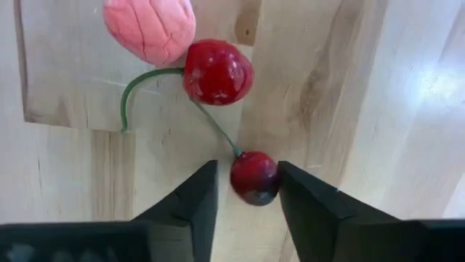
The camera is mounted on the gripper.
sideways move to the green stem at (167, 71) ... Left by 1.4 inches.
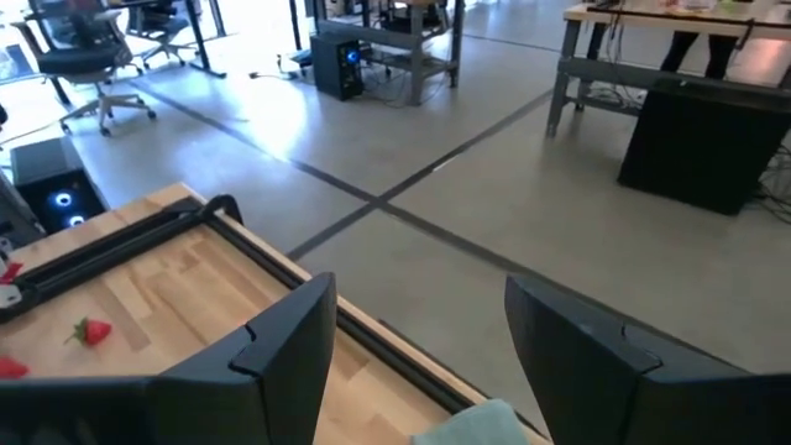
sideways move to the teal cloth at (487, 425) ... Right by 3.5 inches.
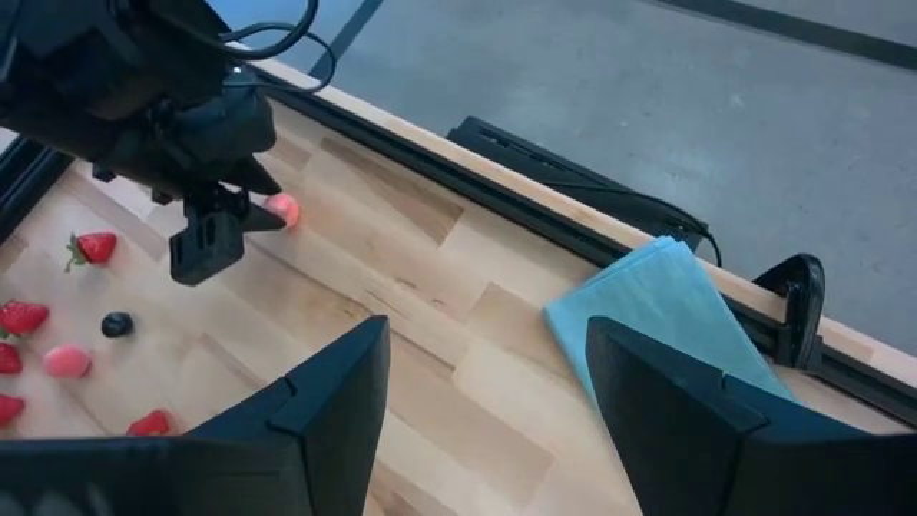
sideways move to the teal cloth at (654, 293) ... Right by 5.2 inches.
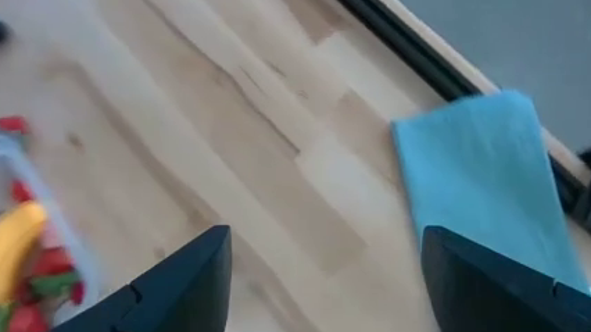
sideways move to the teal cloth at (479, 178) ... Right by 5.7 inches.
